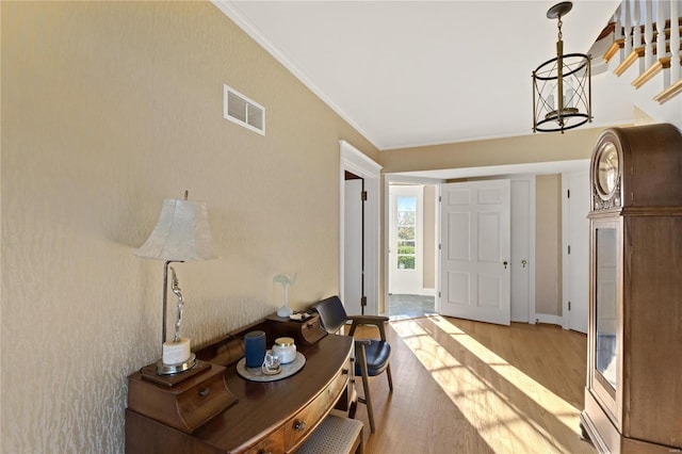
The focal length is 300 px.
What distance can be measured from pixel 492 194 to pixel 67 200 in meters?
4.49

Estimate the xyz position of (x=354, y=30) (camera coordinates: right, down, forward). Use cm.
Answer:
(8, -113, 174)

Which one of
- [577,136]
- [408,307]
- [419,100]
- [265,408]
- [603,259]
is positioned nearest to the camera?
[265,408]

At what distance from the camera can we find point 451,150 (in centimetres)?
389

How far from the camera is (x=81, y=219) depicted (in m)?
0.98

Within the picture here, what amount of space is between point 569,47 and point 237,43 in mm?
2049

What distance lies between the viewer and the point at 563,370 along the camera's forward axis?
2.85 m

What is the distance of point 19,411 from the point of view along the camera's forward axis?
33.6 inches

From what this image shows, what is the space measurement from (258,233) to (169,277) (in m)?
0.60

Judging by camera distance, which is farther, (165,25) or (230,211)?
(230,211)

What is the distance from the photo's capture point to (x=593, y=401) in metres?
1.86

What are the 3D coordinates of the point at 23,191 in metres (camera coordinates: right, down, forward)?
(-0.90, -0.10, 0.86)

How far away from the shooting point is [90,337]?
101 centimetres

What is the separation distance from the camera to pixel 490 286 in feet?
13.9

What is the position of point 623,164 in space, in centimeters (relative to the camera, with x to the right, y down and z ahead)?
(146, -32, 156)

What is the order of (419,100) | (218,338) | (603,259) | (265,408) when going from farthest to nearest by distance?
(419,100) > (603,259) > (218,338) > (265,408)

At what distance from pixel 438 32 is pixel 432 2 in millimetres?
252

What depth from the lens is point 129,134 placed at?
112 cm

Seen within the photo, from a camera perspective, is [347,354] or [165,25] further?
[347,354]

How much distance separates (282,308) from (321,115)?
162 centimetres

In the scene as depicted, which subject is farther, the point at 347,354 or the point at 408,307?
the point at 408,307

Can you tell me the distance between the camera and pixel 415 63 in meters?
2.08

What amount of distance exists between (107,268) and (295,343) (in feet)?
3.24
